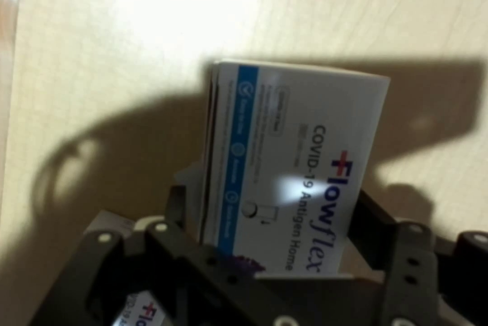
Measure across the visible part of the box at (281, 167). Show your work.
Physical span ≈ 7.0 cm
Edges: (203, 159), (362, 177)
Span in pixels = √((362 − 203)² + (177 − 159)²) = 160 px
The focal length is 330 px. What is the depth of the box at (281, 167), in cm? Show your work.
Depth = focal length × physical span / span in pixels = 330 × 7.0 / 160 = 14.4 cm
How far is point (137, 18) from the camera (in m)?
0.18
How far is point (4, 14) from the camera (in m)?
0.19
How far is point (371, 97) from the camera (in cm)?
13.2
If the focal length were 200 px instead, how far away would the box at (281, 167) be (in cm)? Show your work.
Depth = focal length × physical span / span in pixels = 200 × 7.0 / 160 = 8.8 cm
